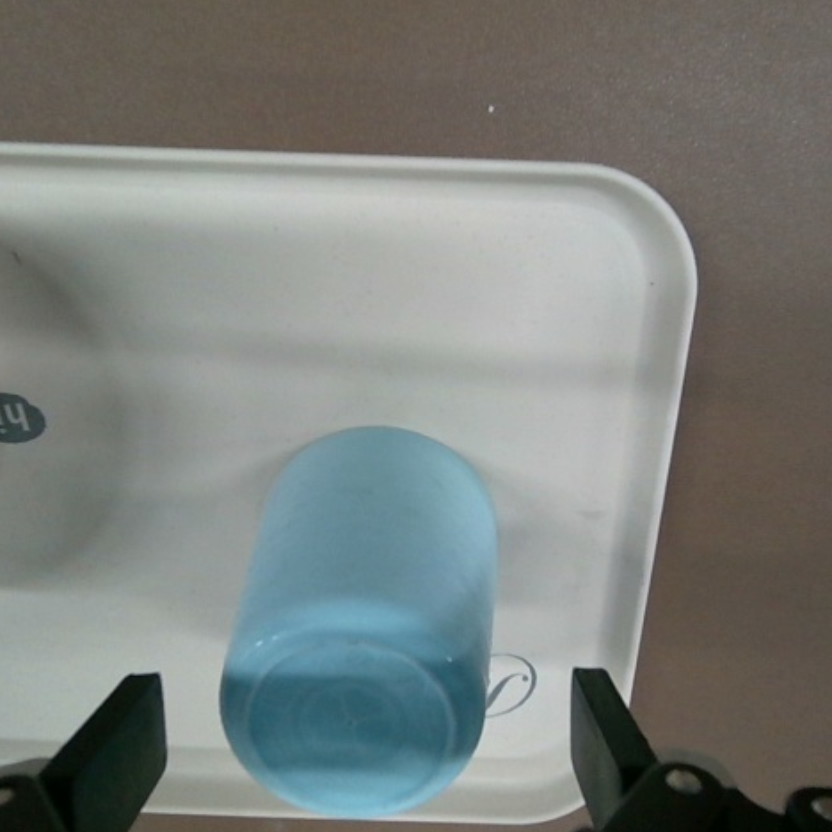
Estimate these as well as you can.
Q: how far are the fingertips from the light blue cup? 3.7 centimeters
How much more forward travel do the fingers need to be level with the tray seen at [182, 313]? 4.2 centimeters
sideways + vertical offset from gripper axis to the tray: left 5.7 centimeters; up 9.1 centimeters
